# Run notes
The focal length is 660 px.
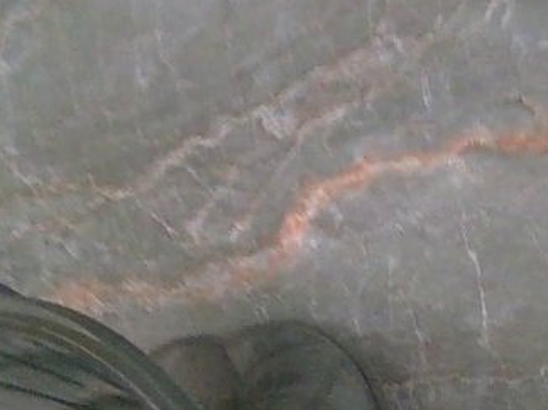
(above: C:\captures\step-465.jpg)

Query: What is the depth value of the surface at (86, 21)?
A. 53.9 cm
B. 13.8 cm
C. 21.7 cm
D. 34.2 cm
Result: C.
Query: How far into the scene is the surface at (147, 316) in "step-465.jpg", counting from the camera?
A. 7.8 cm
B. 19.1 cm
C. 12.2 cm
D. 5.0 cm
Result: B.
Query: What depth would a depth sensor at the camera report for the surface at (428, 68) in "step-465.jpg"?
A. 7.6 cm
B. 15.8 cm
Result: B.
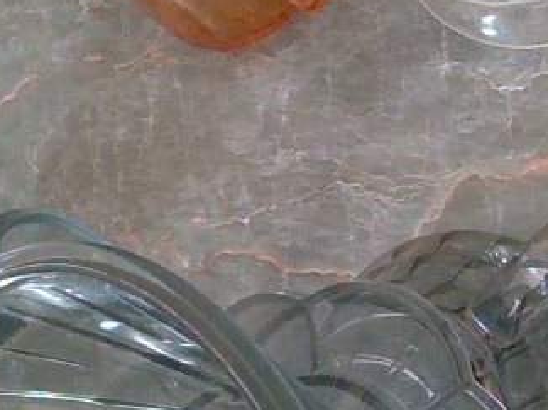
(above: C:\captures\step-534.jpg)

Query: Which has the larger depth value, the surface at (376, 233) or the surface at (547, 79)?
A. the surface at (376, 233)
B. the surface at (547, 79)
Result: A.
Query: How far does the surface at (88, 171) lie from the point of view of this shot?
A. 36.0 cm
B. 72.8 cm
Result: A.
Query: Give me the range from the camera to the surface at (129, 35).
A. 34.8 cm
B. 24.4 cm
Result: A.
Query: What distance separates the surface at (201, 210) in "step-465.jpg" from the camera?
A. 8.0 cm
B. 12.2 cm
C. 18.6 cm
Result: C.
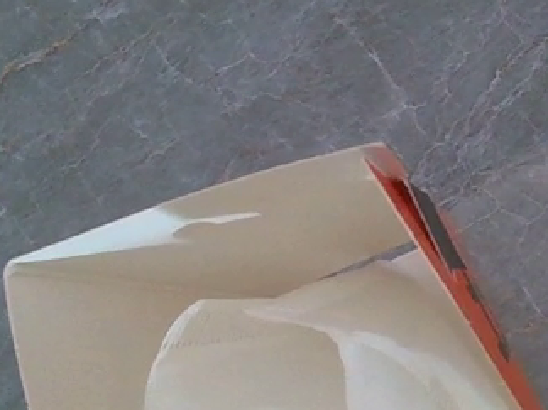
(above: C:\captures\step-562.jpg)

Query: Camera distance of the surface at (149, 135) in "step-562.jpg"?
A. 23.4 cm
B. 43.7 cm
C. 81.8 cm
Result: A.
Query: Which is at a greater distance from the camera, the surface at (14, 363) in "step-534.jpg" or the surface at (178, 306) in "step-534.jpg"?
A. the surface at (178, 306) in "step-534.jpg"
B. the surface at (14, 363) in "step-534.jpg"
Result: B.
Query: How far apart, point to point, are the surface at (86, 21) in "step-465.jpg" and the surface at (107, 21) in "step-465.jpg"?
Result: 0.8 cm.
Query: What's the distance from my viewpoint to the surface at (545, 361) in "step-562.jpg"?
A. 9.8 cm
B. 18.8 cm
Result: B.
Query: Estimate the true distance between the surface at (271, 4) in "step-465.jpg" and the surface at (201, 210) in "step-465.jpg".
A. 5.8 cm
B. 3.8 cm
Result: A.
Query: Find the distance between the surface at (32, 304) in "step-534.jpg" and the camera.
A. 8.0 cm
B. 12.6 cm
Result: B.
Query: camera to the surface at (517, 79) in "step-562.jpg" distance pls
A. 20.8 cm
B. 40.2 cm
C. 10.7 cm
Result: A.
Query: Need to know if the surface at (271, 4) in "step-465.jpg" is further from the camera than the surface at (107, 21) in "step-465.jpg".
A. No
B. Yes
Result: A.
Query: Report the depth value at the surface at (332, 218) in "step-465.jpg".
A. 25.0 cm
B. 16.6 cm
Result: B.
